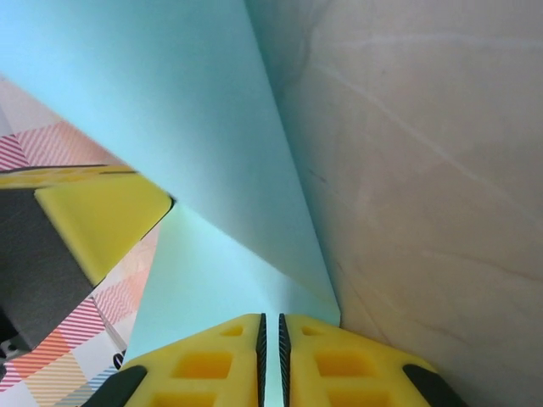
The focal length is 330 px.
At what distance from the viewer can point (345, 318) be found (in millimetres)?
80

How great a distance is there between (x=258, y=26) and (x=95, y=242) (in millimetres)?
84

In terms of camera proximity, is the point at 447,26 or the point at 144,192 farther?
the point at 144,192

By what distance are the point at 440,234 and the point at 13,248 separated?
118 millimetres

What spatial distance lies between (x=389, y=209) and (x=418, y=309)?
0.020 metres

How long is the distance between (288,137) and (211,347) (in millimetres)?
47

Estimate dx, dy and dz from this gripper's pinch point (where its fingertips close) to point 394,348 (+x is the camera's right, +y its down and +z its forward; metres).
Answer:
(0.026, -0.004, -0.022)

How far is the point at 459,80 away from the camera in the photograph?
0.139 feet

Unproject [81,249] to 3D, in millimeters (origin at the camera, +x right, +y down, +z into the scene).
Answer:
(-59, 14, 105)

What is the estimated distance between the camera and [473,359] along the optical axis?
0.189ft

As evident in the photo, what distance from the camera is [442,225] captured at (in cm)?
5.2

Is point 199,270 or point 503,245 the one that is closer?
point 503,245

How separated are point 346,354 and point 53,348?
30.60 inches

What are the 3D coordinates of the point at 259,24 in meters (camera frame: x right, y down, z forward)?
(-0.002, -0.034, 0.063)

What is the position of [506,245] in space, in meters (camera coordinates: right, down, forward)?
(0.033, 0.006, 0.046)

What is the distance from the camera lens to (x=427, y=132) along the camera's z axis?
4.8cm

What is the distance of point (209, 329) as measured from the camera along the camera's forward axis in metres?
0.078

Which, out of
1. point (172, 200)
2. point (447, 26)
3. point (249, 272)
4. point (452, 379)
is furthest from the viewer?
point (172, 200)

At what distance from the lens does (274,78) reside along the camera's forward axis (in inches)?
2.60

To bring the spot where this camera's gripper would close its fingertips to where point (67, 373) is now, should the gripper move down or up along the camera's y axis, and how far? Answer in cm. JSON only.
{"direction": "down", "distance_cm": 31.0}

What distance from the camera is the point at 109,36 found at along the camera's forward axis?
57 millimetres

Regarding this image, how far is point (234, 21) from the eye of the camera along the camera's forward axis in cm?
5.9

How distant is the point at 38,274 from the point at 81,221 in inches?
0.89

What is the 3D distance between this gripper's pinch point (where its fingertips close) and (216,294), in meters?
0.041

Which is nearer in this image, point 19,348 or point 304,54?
point 304,54

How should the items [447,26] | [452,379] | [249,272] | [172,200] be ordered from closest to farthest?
[447,26] → [452,379] → [249,272] → [172,200]

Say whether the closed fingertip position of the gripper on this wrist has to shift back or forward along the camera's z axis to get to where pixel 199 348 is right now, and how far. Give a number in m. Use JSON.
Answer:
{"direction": "back", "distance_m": 0.024}
